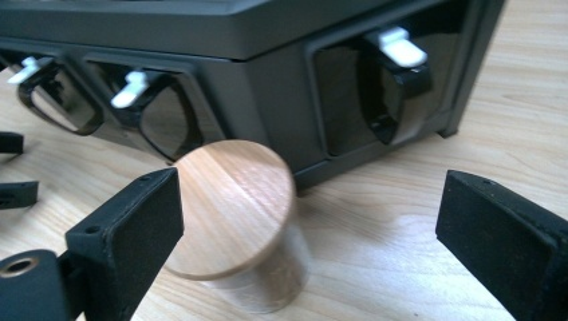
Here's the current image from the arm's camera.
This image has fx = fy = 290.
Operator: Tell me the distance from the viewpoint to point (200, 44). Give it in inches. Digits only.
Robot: 4.8
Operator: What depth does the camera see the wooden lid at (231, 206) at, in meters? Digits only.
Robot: 0.116
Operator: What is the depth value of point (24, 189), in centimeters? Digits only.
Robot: 24.4
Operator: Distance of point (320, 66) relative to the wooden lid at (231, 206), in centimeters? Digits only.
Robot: 7.2
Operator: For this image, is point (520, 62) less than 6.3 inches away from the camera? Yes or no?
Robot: no
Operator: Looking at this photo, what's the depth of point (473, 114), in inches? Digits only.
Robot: 8.8
